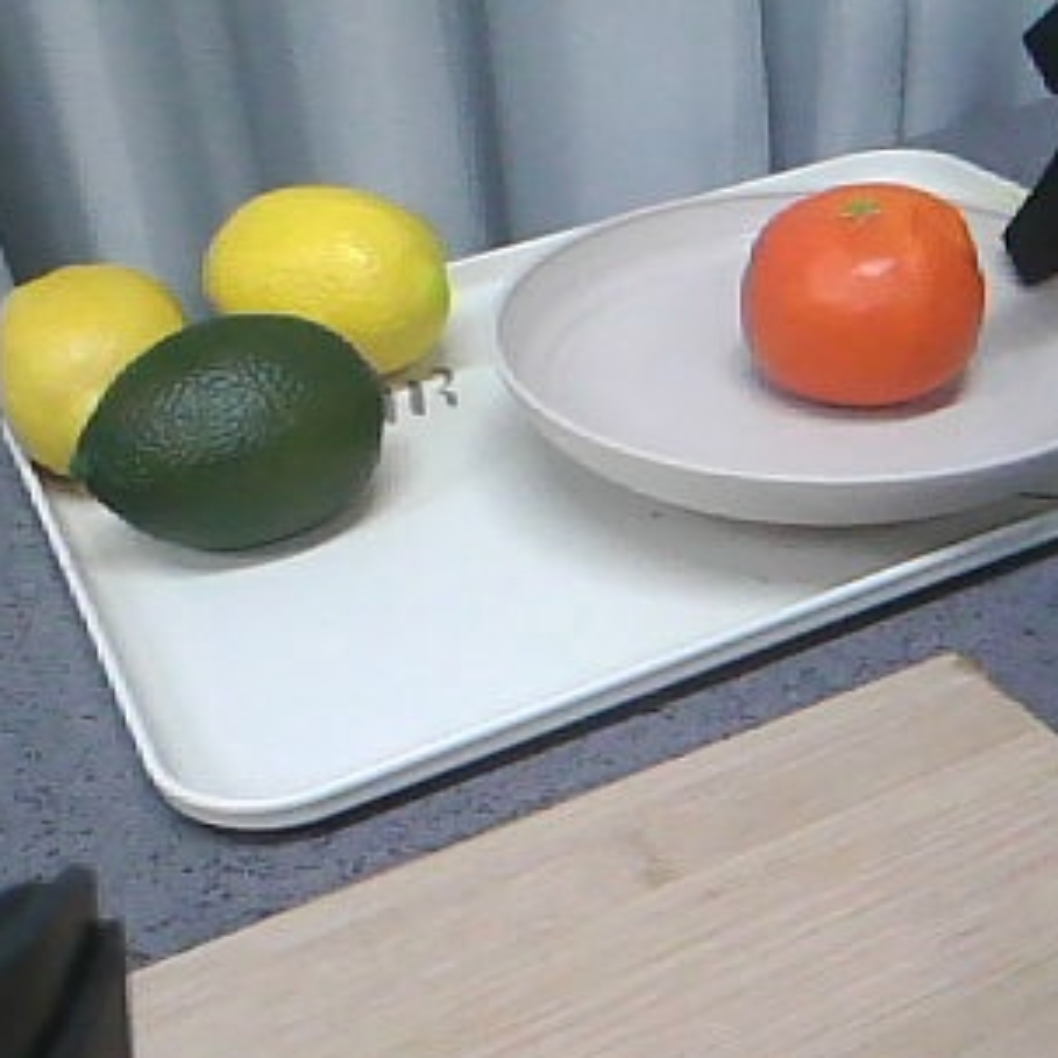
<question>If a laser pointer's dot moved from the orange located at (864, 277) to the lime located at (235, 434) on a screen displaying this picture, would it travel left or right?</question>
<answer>left</answer>
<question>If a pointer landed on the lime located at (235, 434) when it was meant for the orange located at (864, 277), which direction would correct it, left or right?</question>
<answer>right</answer>
